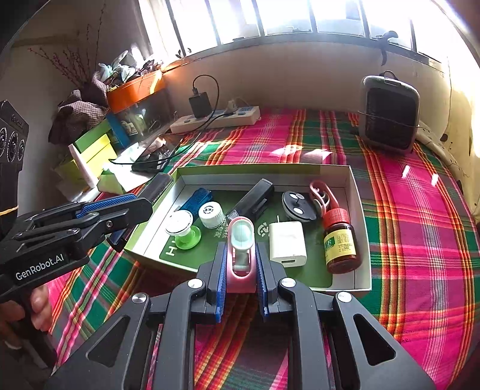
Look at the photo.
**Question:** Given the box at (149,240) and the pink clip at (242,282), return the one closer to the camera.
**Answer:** pink clip

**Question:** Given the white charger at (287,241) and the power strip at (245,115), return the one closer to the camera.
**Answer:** white charger

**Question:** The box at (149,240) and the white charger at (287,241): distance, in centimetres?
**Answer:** 17.0

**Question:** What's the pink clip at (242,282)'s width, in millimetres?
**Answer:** 17

